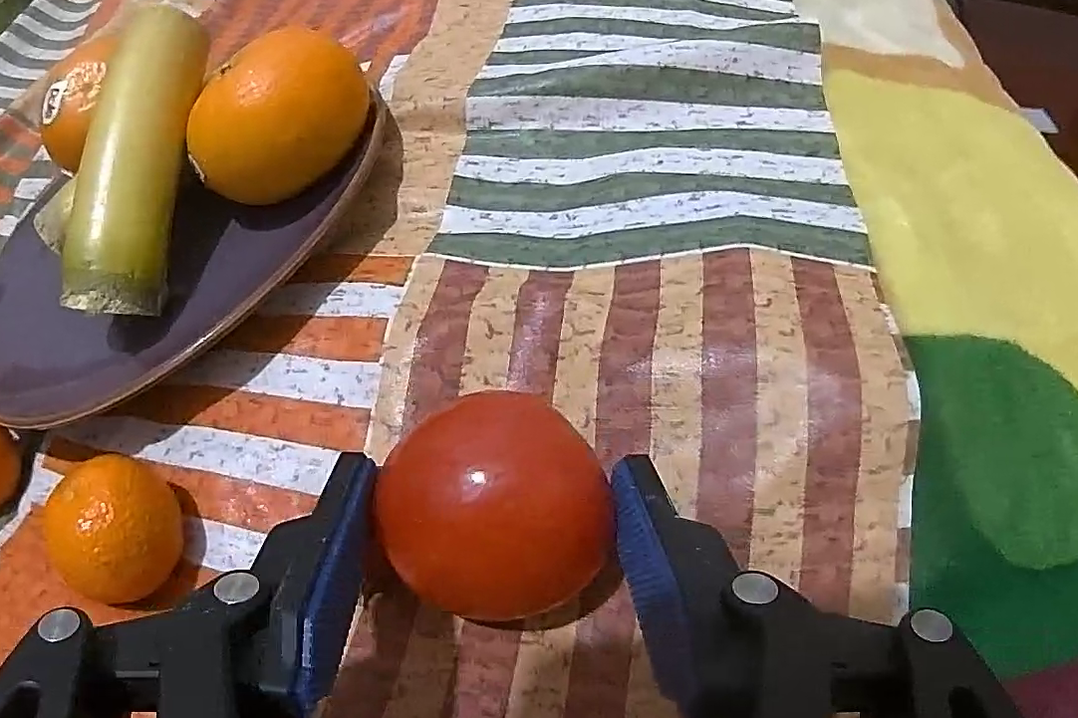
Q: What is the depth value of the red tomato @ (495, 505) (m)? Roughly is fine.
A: About 0.10 metres.
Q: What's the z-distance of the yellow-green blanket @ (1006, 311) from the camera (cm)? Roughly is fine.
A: About 14 centimetres.
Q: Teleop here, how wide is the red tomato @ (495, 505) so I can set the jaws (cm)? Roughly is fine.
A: About 4 centimetres.
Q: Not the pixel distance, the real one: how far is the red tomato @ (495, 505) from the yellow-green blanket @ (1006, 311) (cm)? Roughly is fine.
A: About 16 centimetres.
